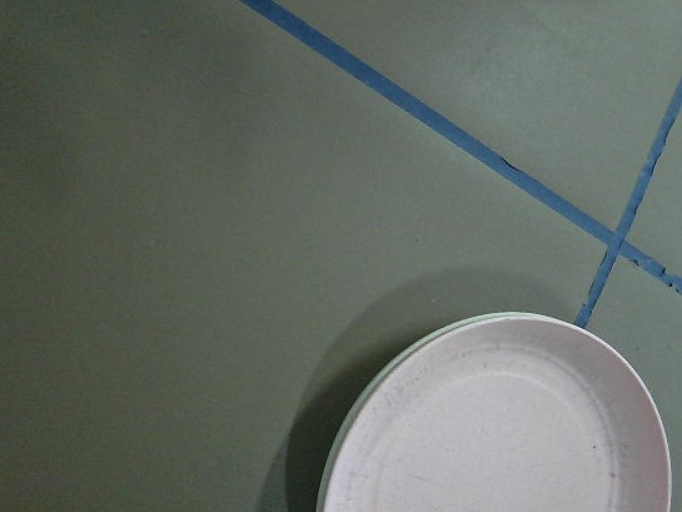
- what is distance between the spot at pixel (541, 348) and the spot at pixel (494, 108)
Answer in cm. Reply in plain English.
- Straight line: 15.1 cm.
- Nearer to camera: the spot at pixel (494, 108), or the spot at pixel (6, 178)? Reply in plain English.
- The spot at pixel (6, 178), I think.
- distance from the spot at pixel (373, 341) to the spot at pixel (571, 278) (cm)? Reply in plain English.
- The distance is about 14.5 cm.
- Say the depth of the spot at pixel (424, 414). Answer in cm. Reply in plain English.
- Its depth is about 33.8 cm.
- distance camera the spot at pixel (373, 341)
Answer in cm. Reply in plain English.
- Roughly 34.1 cm from the viewpoint.
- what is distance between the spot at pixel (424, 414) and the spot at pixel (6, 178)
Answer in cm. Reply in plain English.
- Roughly 25.1 cm.
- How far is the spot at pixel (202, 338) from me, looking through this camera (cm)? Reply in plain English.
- The depth is 31.3 cm.
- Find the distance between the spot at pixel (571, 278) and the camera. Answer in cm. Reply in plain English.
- Around 38.3 cm.
